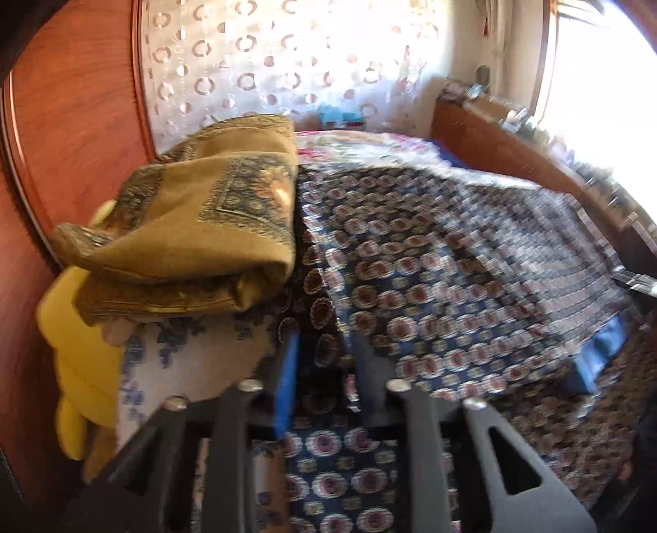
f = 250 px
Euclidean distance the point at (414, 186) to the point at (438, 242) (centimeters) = 7.7
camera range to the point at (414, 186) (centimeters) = 22.2
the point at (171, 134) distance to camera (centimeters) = 146.1
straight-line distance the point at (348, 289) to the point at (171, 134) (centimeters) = 208.8
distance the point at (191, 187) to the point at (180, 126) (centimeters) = 196.7
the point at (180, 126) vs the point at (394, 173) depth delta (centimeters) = 121.3
